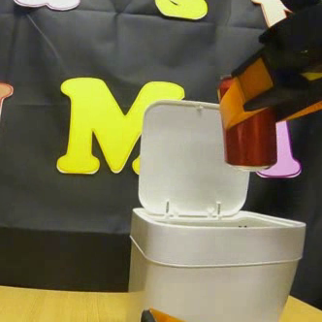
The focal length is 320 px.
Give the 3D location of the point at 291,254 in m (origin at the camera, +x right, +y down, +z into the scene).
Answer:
(0.146, 0.105, 0.300)

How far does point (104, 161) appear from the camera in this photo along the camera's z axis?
771mm

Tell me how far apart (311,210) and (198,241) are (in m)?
0.76

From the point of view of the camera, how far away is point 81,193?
0.73m

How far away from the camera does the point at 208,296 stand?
0.27m

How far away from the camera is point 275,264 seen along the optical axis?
28.8 centimetres

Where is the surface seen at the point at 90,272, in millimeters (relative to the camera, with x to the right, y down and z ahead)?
(-159, 303, 687)

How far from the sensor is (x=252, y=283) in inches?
10.97

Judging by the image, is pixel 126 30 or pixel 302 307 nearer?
pixel 302 307

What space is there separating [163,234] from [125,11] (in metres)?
0.87

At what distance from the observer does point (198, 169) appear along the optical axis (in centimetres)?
46.6

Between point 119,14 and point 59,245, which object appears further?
point 119,14

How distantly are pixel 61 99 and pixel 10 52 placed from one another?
230 millimetres

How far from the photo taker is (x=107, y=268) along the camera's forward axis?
0.70 meters

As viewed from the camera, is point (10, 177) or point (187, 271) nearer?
point (187, 271)

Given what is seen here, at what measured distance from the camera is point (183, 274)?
0.26 meters

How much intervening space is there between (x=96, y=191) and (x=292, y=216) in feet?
1.92

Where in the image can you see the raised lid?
(194, 158)

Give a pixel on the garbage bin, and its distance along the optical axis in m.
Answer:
(211, 275), 0.266 m
